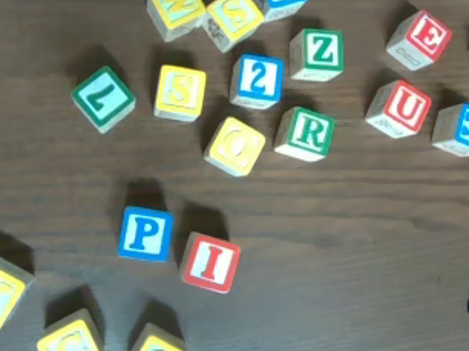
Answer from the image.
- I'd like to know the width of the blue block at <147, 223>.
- I'd estimate 3.0 centimeters.
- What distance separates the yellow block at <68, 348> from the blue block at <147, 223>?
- Roughly 8.5 centimeters.
